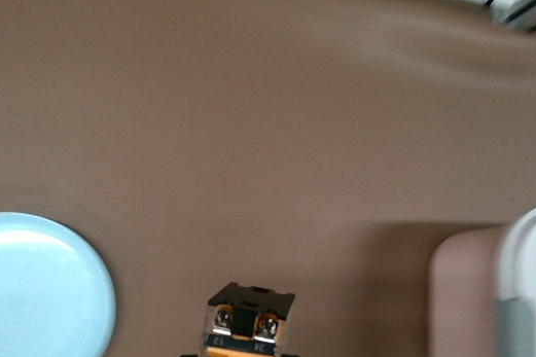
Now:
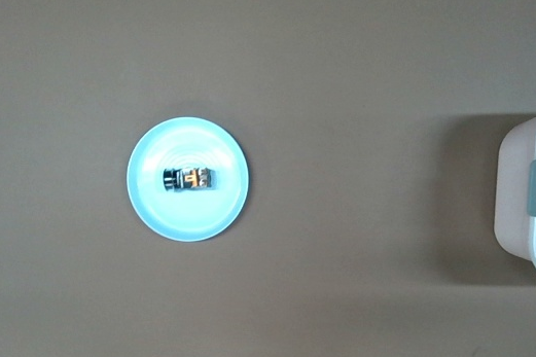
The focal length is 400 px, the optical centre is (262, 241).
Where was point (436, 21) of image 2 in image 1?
[357, 110]
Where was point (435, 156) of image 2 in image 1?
[362, 271]
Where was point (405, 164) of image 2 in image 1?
[327, 280]
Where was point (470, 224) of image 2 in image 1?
[404, 353]
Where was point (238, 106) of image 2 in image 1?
[100, 198]
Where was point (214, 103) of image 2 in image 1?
[63, 192]
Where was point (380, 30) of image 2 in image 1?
[293, 114]
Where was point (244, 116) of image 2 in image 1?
[109, 213]
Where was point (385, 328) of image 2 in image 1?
out of view
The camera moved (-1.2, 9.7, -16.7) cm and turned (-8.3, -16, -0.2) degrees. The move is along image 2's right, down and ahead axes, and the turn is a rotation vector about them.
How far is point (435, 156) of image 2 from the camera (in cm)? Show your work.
In image 1: (362, 271)
Lens distortion: small
Corrected for the turn = (362, 271) rotated by (8.3, 16, 0.2) degrees = (493, 213)
Parallax in x = 493 - 435 = 58 px
Pixels from centre = 493 - 262 = 231 px
Depth = (focal length · move right - pixels from centre · move ahead) / parallax = (400 · (-1.2) - 231 · (-16.7)) / 58 = (-480 - (-3857.7)) / 58 = 3377.7 / 58 = 58.2 cm
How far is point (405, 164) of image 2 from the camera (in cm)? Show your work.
In image 1: (327, 280)
Lens distortion: small
Corrected for the turn = (327, 280) rotated by (8.3, 16, 0.2) degrees = (450, 223)
Parallax in y = 223 - 164 = 59 px
Pixels from centre = 223 - 241 = -18 px
Depth = (focal length · move down - pixels from centre · move ahead) / parallax = (400 · 9.7 - (-18) · (-16.7)) / 59 = (3880 - 300.6) / 59 = 3579.4 / 59 = 60.7 cm
